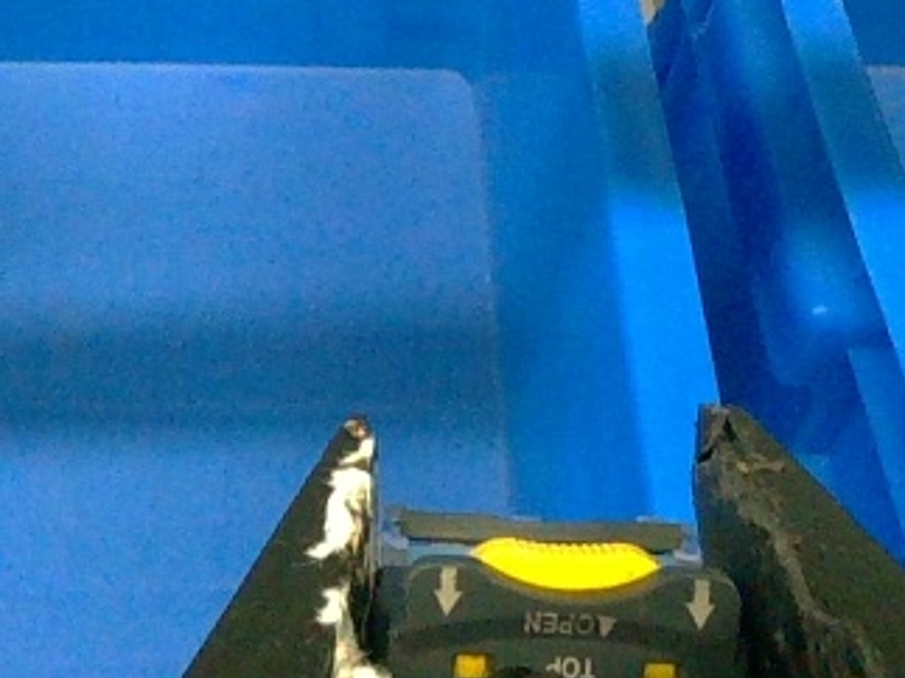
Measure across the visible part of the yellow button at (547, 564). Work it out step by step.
True size ≈ 1.3 cm
Opposite edges: (482, 561), (656, 570)
Size in the image = √((656 - 482)² + (570 - 561)²) = 174 px
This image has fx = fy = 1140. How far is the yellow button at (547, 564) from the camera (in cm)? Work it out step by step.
Depth = focal length × true size / size in the image = 1140 × 1.3 / 174 = 8.5 cm
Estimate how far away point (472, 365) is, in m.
0.390
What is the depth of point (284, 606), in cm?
7.3
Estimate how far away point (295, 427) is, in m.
0.374
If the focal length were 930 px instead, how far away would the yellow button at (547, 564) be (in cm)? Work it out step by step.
Depth = focal length × true size / size in the image = 930 × 1.3 / 174 = 6.9 cm
